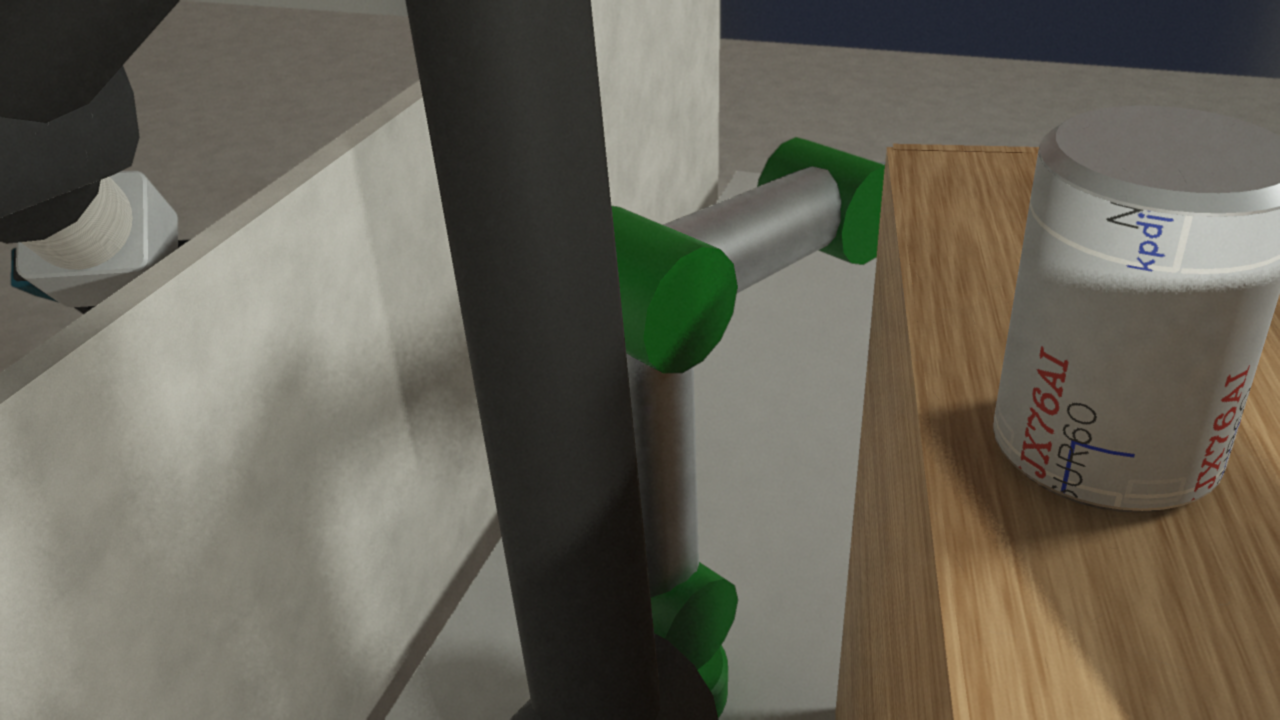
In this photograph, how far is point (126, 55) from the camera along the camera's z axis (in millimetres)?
482

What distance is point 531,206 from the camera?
1.616 ft

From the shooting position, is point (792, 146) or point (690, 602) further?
point (792, 146)

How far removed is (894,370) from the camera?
51.6 cm

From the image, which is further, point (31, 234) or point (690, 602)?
point (690, 602)

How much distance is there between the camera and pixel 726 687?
0.859 metres

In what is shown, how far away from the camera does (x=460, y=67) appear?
18.28 inches

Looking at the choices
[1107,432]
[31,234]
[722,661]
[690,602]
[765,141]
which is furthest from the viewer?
[765,141]

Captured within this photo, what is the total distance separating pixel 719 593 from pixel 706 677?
8.5cm

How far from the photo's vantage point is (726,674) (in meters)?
0.857

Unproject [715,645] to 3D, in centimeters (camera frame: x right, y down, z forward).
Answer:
(5.4, 20.4, 82.9)

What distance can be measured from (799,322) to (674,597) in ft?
2.020

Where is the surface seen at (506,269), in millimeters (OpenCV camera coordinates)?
(-59, -40, 508)

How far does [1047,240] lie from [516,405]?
0.277 metres

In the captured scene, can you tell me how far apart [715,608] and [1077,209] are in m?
0.533

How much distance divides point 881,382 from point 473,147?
239mm

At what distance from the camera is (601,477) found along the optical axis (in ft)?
1.878

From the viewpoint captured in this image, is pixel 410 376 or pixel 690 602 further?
pixel 410 376

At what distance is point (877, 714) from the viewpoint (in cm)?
51.9

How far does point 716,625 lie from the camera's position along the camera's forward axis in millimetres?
819

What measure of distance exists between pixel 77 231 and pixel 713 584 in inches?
17.75

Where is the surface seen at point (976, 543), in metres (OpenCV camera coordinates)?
(0.104, 0.057, 0.357)

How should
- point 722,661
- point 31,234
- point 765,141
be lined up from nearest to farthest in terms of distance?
point 31,234 < point 722,661 < point 765,141
